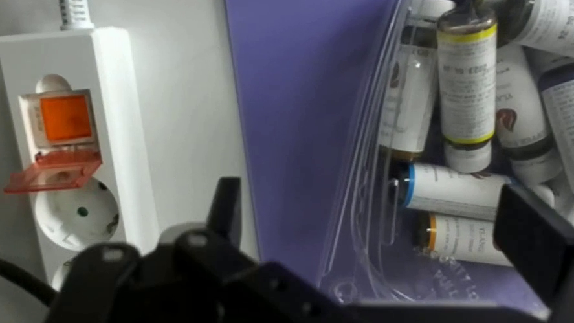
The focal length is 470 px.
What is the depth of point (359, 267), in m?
0.270
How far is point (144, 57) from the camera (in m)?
0.247
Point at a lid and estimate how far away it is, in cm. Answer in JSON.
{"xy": [464, 160], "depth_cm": 23.2}
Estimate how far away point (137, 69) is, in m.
0.248
